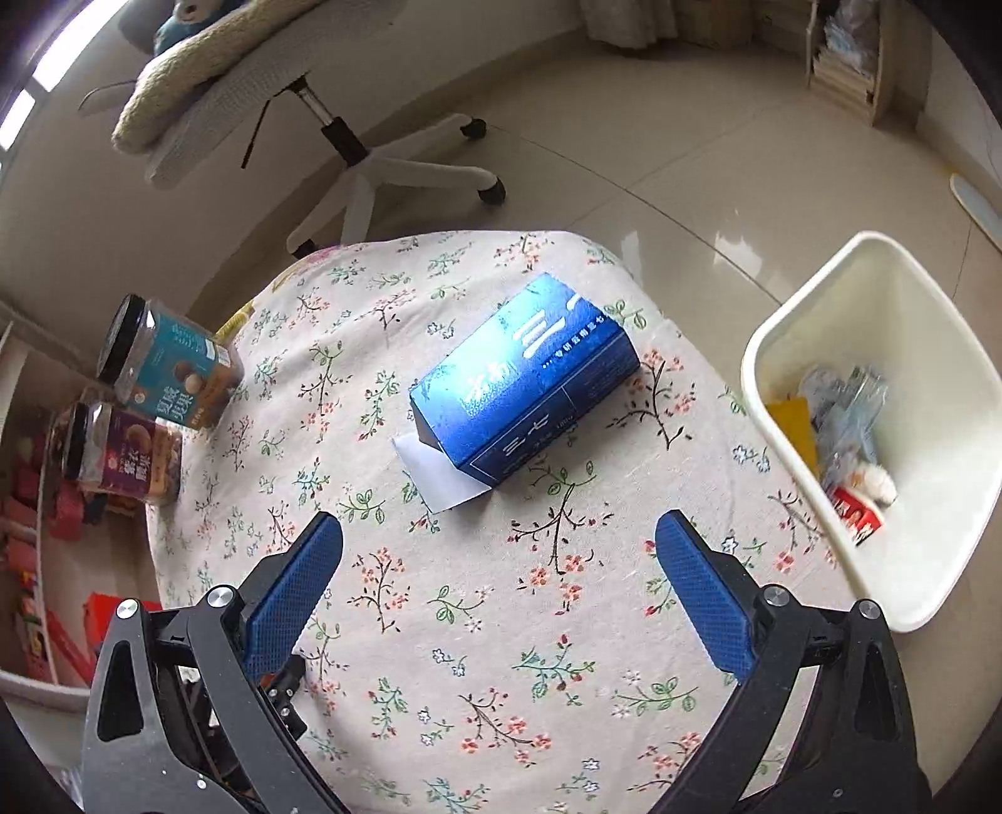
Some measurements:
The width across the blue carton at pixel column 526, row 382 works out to 0.07m.
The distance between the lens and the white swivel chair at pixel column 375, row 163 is 0.64m.
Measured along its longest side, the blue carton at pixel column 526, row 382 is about 0.11m.
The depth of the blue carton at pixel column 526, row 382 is 0.19m.
